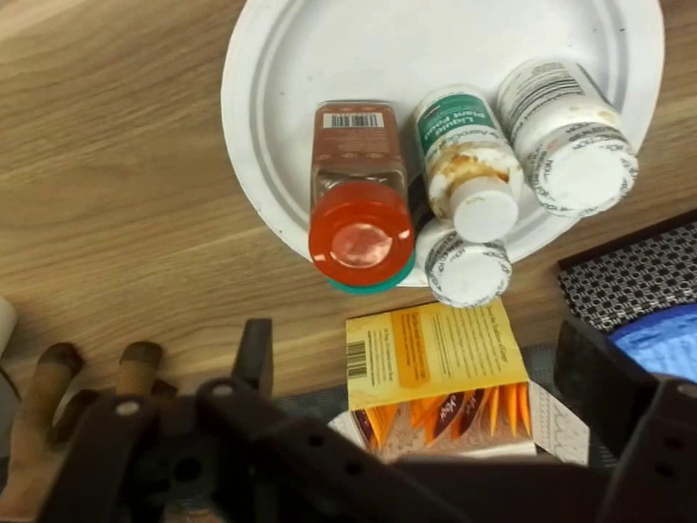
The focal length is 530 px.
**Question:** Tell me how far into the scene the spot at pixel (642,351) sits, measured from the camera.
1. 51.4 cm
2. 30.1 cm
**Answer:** 2

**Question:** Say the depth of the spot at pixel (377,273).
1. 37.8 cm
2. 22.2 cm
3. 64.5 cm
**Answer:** 2

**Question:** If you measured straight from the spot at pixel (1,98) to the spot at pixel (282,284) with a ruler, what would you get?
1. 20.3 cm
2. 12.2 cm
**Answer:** 1

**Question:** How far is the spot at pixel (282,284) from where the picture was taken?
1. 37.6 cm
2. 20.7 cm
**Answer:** 1

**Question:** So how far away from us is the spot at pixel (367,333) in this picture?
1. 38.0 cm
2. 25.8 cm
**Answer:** 1

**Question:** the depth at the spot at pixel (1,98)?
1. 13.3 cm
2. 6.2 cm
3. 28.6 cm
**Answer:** 3

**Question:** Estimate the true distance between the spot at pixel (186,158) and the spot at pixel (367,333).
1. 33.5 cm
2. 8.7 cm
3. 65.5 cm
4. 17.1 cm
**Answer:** 4

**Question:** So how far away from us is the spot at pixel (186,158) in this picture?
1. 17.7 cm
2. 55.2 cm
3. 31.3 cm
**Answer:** 3

